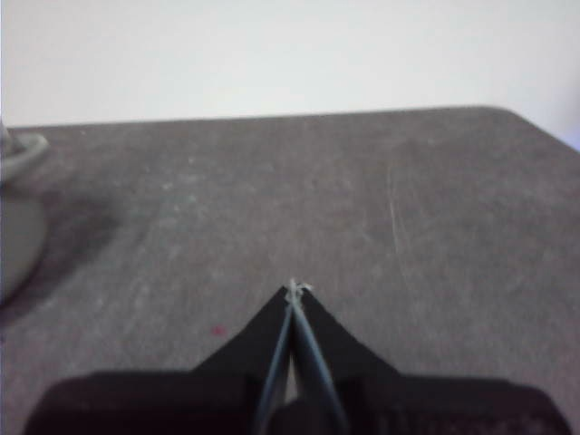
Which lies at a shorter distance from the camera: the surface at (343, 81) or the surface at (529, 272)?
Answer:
the surface at (529, 272)
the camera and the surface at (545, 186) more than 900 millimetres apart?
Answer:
no
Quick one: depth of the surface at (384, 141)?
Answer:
approx. 619 millimetres
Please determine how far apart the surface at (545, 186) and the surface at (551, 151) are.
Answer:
approx. 116 millimetres
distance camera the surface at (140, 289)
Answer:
approx. 345 millimetres
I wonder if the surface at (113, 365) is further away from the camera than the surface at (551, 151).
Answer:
no
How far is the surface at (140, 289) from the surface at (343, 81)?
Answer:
approx. 517 millimetres
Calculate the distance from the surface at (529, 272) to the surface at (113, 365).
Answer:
approx. 335 millimetres
